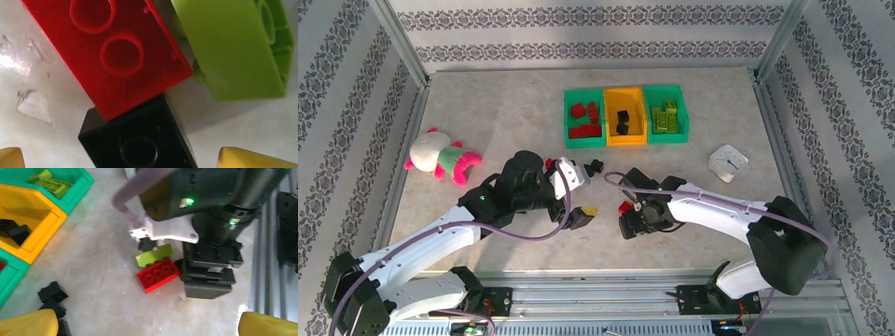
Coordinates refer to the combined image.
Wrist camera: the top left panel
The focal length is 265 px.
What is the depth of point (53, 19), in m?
0.08
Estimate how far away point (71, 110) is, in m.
0.11
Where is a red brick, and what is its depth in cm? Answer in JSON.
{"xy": [86, 7], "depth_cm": 8.0}
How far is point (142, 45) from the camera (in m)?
0.08
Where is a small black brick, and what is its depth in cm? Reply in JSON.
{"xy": [140, 155], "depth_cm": 9.0}
